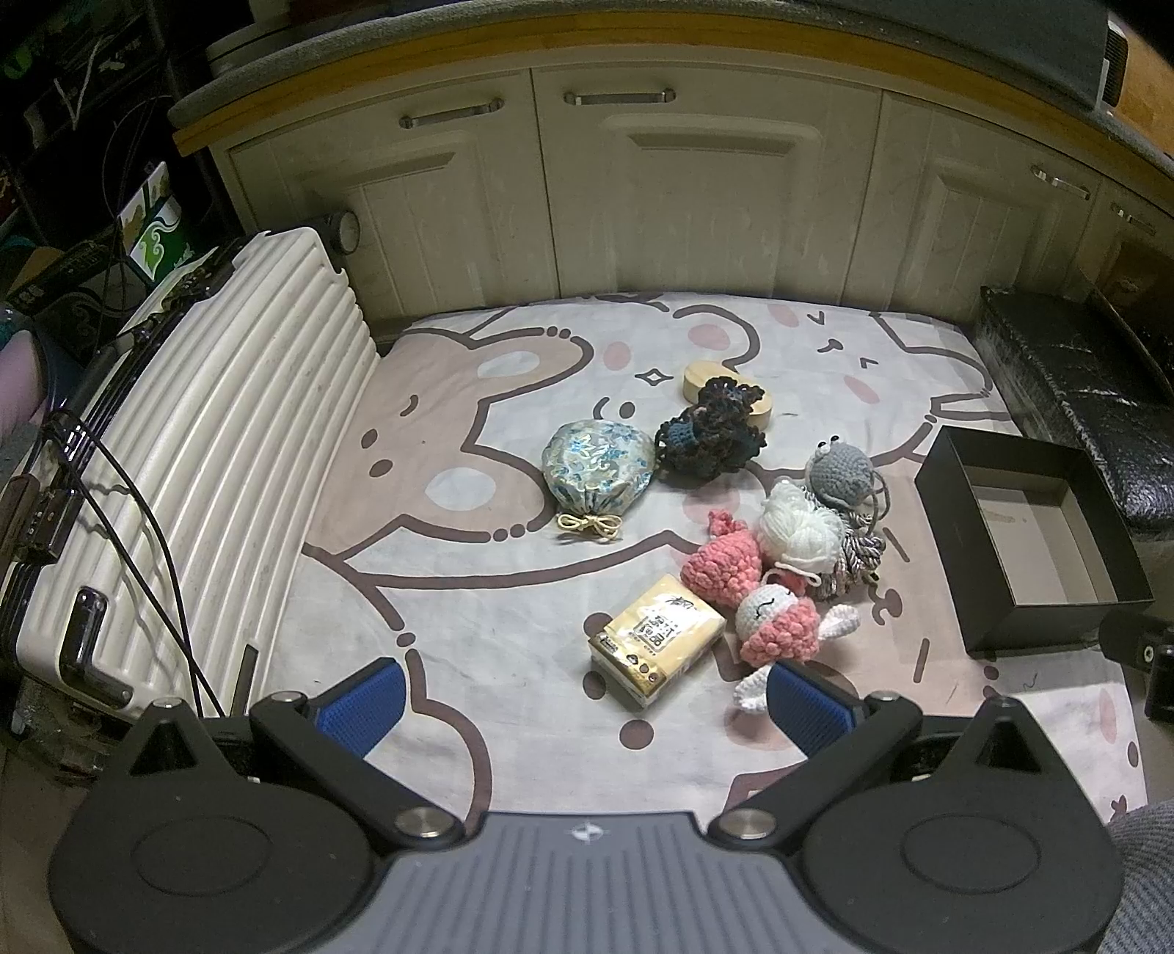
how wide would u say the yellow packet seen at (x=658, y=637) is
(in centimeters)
7.5 centimeters

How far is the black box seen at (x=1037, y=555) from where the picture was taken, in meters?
0.374 meters

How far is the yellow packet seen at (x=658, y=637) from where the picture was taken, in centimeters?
33.7 centimeters

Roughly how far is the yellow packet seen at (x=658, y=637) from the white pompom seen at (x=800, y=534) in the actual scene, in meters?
0.115 meters

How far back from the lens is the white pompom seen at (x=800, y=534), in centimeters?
33.9 centimeters

